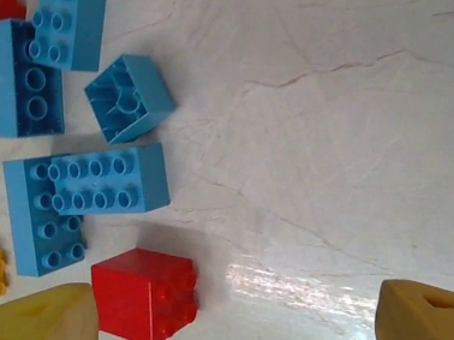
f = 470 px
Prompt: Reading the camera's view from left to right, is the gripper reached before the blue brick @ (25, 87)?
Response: no

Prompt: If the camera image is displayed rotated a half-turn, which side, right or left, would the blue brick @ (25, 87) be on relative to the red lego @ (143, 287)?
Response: right

